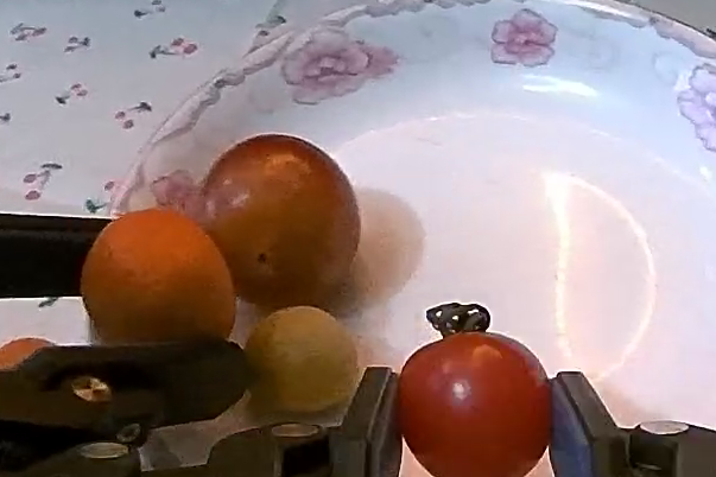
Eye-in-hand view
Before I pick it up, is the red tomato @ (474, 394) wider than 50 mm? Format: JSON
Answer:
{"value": false}
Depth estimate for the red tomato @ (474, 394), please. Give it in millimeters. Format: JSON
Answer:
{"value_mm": 138}
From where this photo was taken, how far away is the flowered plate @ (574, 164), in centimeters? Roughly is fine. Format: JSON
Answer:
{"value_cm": 25}
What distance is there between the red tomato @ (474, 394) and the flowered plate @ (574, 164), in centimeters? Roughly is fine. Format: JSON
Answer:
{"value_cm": 12}
